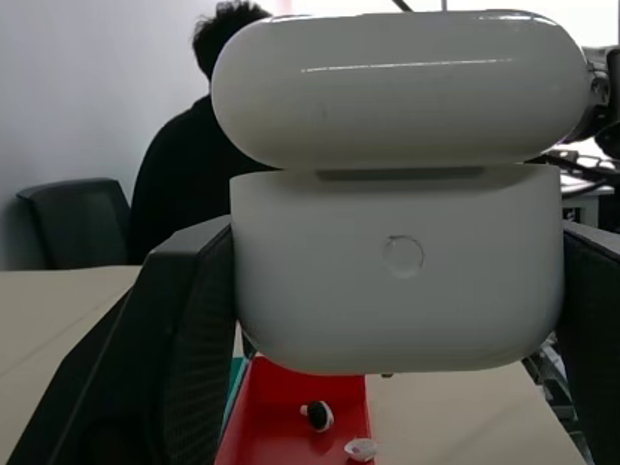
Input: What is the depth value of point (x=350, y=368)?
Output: roughly 8.9 centimeters
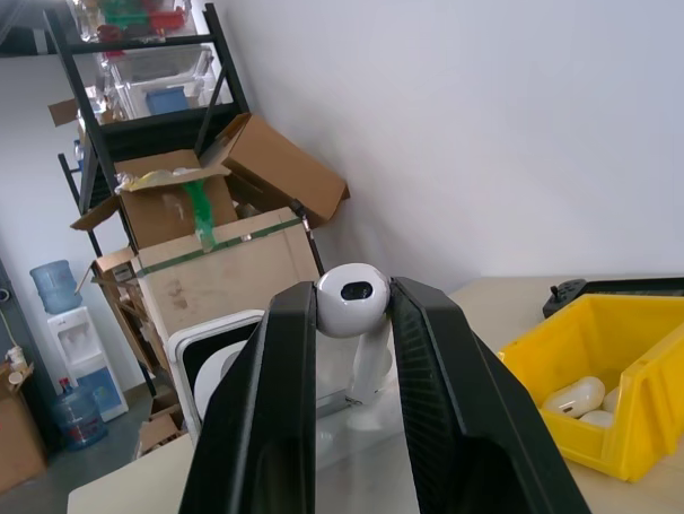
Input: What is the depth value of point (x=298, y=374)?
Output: roughly 6.4 centimeters
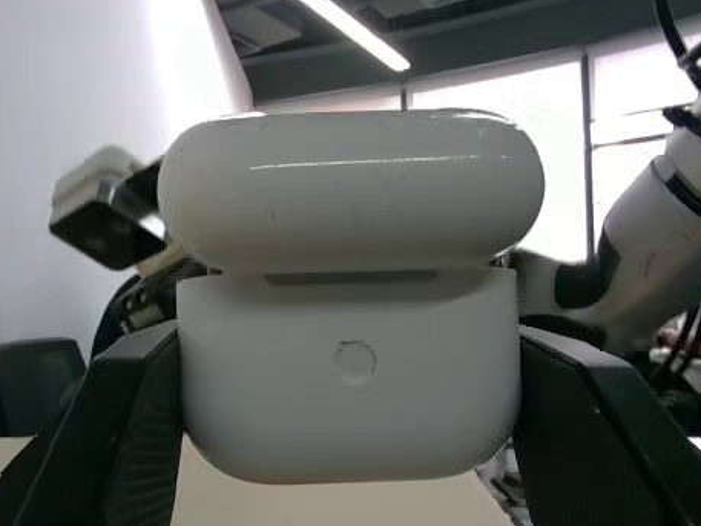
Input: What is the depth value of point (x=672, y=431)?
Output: roughly 6.7 centimeters
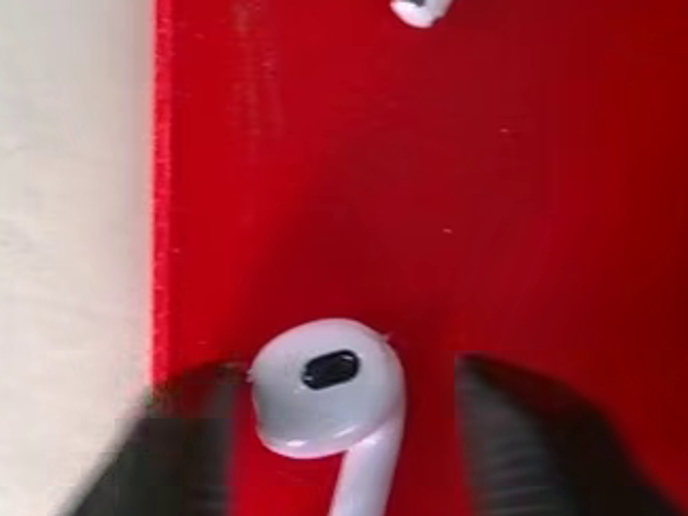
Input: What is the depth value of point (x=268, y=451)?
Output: roughly 10.6 centimeters
